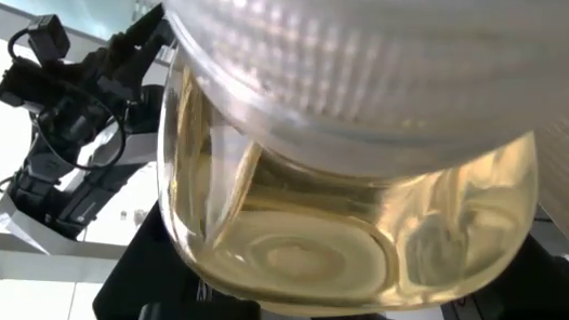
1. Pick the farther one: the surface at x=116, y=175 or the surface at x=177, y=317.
The surface at x=116, y=175
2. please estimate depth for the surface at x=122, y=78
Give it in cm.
33.5 cm
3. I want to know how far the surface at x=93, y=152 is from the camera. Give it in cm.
38.3 cm
